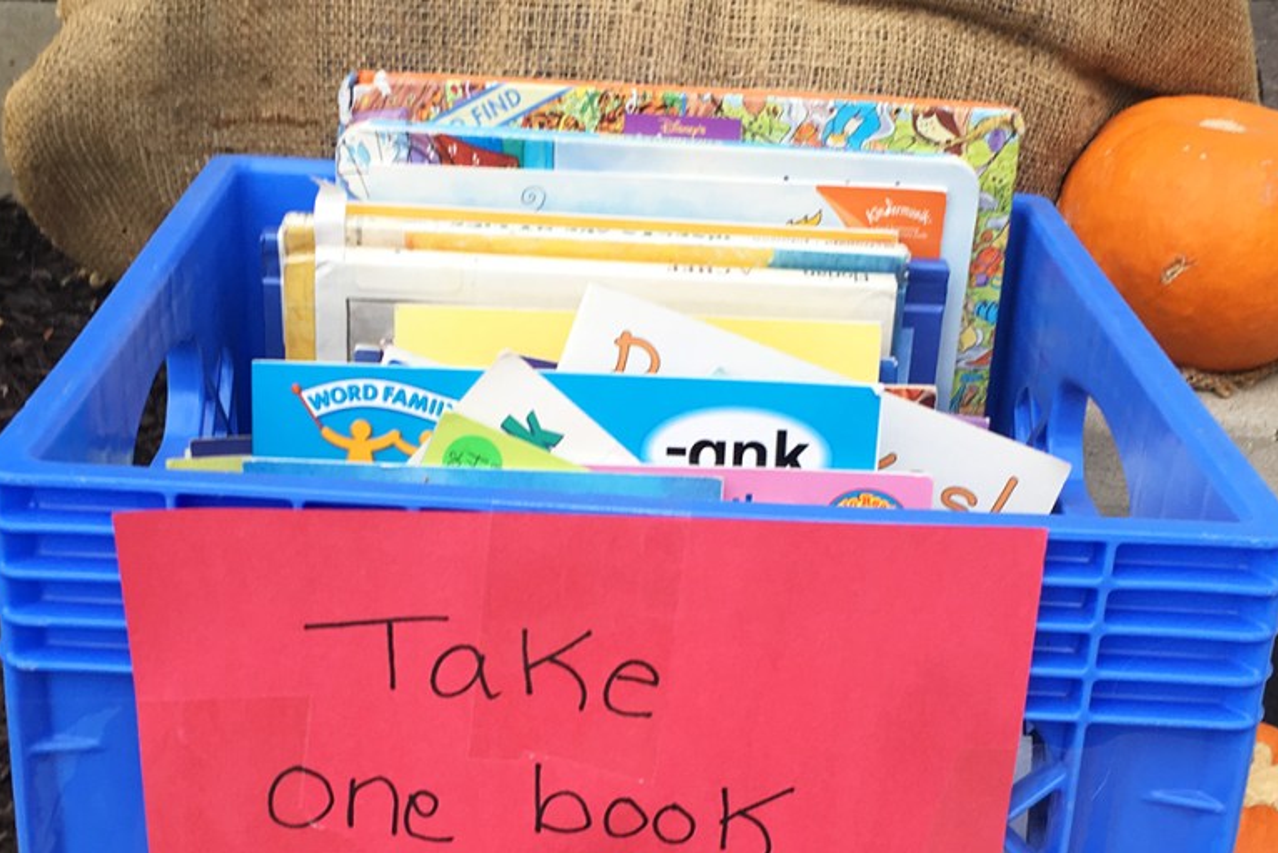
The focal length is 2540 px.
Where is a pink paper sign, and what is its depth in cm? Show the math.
Location: (574, 763)
Edge pixels: (144, 757), (1011, 770)
Size in the image = √((1011 − 144)² + (770 − 757)²) = 867 px
Actual size ≈ 26.0 cm
Distance = focal length × actual size / size in the image = 2540 × 26.0 / 867 = 76.2 cm
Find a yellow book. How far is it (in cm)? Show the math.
Location: (553, 331)
Edge pixels: (396, 331), (878, 344)
Size in the image = √((878 − 396)² + (344 − 331)²) = 482 px
Actual size ≈ 17.5 cm
Distance = focal length × actual size / size in the image = 2540 × 17.5 / 482 = 92.2 cm
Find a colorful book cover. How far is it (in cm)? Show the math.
Location: (756, 127)
Edge pixels: (356, 75), (1006, 209)
Size in the image = √((1006 − 356)² + (209 − 75)²) = 664 px
Actual size ≈ 27.0 cm
Distance = focal length × actual size / size in the image = 2540 × 27.0 / 664 = 103.3 cm
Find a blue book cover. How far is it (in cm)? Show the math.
Location: (606, 398)
Edge pixels: (252, 403), (878, 428)
Size in the image = √((878 − 252)² + (428 − 403)²) = 626 px
Actual size ≈ 21.7 cm
Distance = focal length × actual size / size in the image = 2540 × 21.7 / 626 = 88.0 cm
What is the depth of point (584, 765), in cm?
76.3
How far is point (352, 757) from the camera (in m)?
0.761
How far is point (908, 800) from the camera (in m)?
0.768
